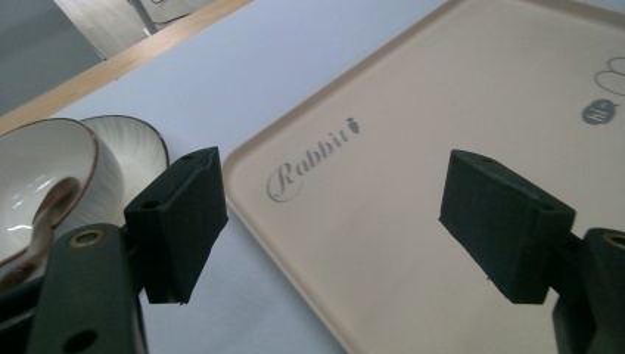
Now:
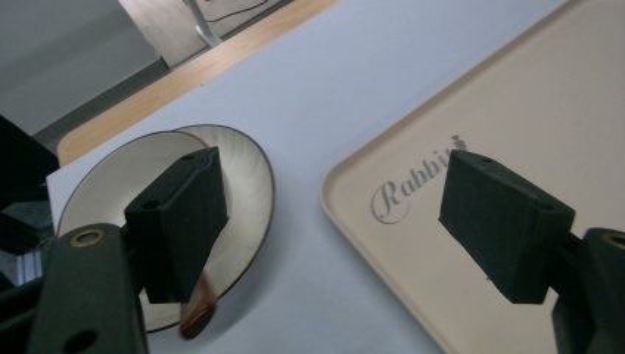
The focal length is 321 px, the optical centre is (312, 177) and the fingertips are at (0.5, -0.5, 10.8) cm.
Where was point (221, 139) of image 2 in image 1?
[126, 130]
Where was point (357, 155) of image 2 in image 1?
[257, 139]
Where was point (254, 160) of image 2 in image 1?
[156, 149]
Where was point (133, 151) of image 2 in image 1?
[7, 143]
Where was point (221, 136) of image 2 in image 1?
[126, 127]
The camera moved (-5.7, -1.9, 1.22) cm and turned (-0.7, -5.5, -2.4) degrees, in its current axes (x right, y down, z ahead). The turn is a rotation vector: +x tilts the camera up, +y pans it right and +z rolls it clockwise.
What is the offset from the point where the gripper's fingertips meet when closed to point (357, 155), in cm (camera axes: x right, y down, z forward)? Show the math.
In image 1: (257, 139)
Lens distortion: small
With the camera's turn undone = (257, 139) rotated by (0.7, 5.5, 2.4) degrees = (290, 134)
Disparity in x = 290 - 357 = -67 px
Pixels from centre = 290 - 312 = -22 px
Depth = (focal length · move right - pixels from centre · move ahead) / disparity = (321 · (-5.7) - (-22) · 1.22) / (-67) = (-1829.7 - (-26.84)) / (-67) = -1802.86 / (-67) = 26.9 cm
Right of the camera = (x - centre x) · depth / focal length = (357 - 312) · 26.9 / 321 = 3.8 cm
Down from the camera = (y - centre y) · depth / focal length = (155 - 177) · 26.9 / 321 = -1.8 cm
From the fingertips = (right, down, depth) - fingertips = (3.8, -1.8, 26.9) - (0.5, -0.5, 10.8) = (3.3, -1.3, 16.1) cm
Would closing now pinch that exact spot? no
